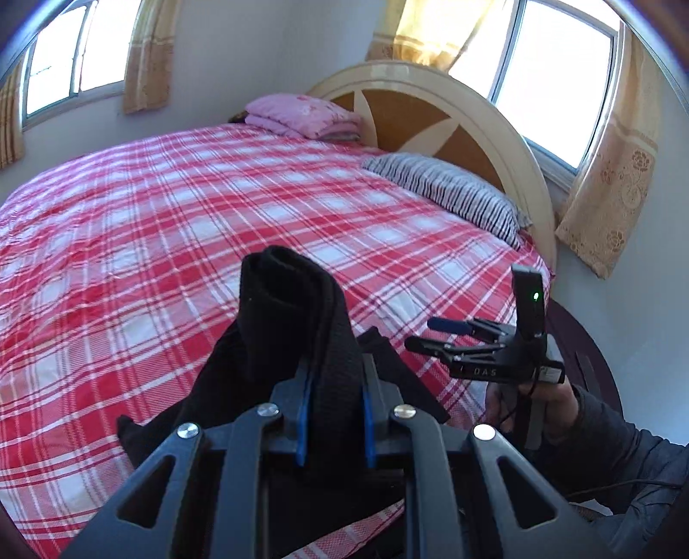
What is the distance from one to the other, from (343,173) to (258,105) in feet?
2.796

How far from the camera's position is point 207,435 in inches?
2.69

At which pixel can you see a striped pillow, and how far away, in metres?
[444,194], 0.779 metres

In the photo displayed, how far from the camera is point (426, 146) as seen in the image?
106.2 cm

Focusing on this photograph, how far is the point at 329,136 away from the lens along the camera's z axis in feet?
3.635

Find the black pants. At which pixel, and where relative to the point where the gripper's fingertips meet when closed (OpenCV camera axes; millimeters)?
(297, 336), offset (-18, -14, -8)

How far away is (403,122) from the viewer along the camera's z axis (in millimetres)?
1085

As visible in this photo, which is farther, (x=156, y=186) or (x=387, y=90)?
(x=387, y=90)

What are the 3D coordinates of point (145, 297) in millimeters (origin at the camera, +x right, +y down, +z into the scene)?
(-266, 7, 298)

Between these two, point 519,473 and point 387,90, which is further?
point 387,90

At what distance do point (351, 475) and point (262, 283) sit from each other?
0.322 feet

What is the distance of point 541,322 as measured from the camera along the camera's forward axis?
0.182 m

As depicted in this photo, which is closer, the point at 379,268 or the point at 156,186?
the point at 379,268

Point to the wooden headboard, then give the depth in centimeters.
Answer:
(452, 125), 91.0 centimeters

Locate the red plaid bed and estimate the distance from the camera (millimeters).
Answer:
(172, 241), 390 millimeters

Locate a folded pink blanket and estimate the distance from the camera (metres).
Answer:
[306,116], 1.029 metres

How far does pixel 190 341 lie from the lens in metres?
0.276

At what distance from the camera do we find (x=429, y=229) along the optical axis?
0.616 metres

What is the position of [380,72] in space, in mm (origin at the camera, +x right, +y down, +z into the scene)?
(232, -1172, 1024)

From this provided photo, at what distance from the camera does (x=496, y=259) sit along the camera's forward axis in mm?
535

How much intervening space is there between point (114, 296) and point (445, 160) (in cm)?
126.4

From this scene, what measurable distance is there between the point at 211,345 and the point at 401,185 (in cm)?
82.5
